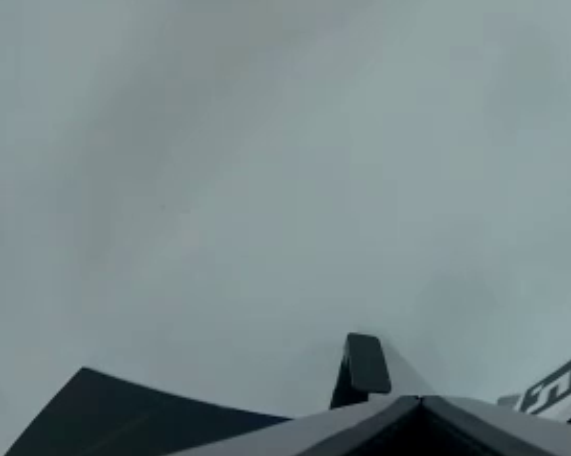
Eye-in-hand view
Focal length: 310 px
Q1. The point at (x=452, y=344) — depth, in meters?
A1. 0.395m

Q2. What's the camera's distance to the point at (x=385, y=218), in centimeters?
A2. 37.2cm

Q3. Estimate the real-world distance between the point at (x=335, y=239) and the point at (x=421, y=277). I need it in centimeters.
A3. 12.4cm

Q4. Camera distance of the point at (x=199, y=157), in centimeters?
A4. 39.5cm

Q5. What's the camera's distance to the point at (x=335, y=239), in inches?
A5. 15.3in

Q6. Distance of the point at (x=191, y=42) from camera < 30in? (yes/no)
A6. Yes

